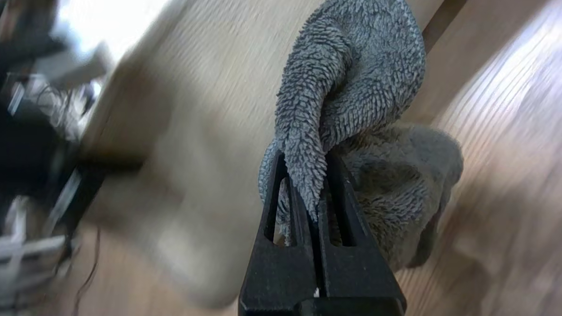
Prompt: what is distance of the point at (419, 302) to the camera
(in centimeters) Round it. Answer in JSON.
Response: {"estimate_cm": 31}

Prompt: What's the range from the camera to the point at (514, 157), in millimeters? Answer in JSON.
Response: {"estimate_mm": 260}

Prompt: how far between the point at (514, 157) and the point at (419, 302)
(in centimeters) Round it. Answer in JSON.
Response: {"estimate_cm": 17}

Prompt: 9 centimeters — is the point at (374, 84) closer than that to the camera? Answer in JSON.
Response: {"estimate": false}

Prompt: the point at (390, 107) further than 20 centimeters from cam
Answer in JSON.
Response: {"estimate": false}

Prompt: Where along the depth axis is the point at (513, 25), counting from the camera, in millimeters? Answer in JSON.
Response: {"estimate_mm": 257}

